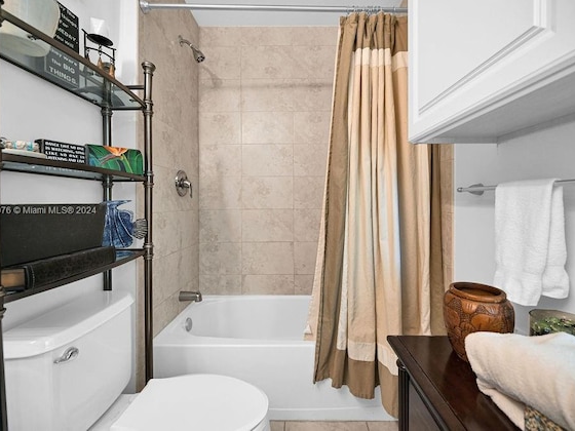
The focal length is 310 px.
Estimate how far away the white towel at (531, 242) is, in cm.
75.4
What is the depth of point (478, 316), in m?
0.683
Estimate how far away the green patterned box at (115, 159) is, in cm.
107.7
